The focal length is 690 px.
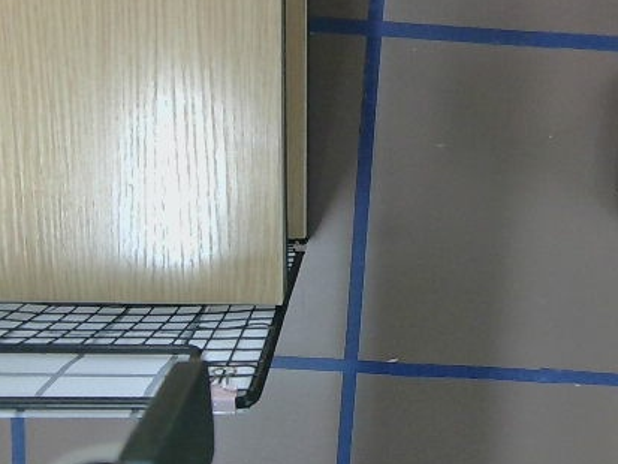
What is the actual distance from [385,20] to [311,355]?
237 mm

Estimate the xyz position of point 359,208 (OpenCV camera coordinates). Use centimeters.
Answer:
(3.5, -1.6, 47.6)

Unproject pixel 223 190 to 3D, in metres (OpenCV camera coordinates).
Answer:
(-0.048, -0.023, 0.396)

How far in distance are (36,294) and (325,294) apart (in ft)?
0.604

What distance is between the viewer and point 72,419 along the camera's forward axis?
51.0 centimetres

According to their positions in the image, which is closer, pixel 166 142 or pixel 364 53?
pixel 166 142

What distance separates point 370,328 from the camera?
0.491 meters

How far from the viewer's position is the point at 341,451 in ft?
1.666

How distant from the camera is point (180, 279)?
405mm

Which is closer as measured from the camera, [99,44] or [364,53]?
[99,44]

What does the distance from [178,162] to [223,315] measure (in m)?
0.095

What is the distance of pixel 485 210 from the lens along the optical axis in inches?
18.60

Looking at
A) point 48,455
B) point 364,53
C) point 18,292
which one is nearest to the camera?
point 18,292

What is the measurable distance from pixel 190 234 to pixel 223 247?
2.0cm

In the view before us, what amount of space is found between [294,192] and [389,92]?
0.098 metres

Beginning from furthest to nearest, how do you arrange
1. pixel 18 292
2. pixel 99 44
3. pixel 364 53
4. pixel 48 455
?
pixel 48 455 > pixel 364 53 > pixel 18 292 > pixel 99 44

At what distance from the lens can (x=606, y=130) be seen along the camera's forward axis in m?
0.458

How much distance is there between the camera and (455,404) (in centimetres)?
49.6

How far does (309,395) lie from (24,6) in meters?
0.308

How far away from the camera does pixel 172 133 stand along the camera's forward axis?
385 mm

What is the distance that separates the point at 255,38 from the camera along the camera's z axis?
0.385 metres

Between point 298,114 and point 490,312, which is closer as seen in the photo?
point 298,114

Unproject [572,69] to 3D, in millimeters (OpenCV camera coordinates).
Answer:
(178, -110, 452)
